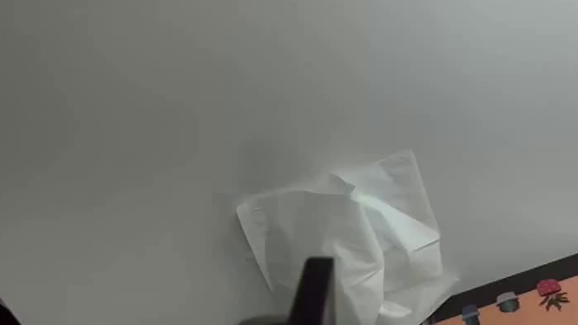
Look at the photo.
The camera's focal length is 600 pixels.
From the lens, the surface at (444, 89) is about 56 cm away.
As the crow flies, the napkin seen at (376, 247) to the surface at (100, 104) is 29 cm.
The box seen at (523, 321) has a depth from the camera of 57 cm.
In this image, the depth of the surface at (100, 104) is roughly 60 cm.
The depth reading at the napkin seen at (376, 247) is 59 cm.
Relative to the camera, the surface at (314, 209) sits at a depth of 59 cm.
